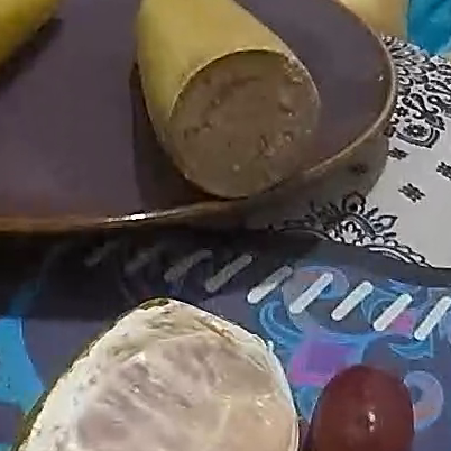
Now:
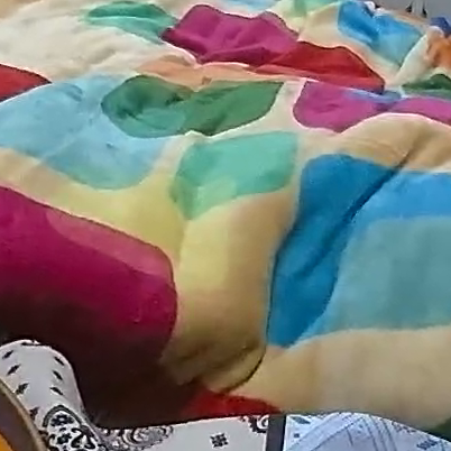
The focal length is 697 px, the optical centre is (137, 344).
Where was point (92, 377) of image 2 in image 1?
hidden
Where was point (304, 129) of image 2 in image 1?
out of view
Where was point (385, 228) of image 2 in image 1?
out of view
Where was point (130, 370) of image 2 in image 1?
hidden
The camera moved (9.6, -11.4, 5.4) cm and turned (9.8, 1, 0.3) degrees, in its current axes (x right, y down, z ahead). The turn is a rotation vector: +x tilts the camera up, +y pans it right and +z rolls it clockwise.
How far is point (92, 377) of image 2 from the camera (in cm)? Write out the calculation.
Match in image 1: hidden, so can't triangulate
Depth by eye ~ 35.4 cm
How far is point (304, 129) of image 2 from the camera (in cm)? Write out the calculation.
Match in image 1: out of view, so can't triangulate
Depth by eye ~ 44.8 cm
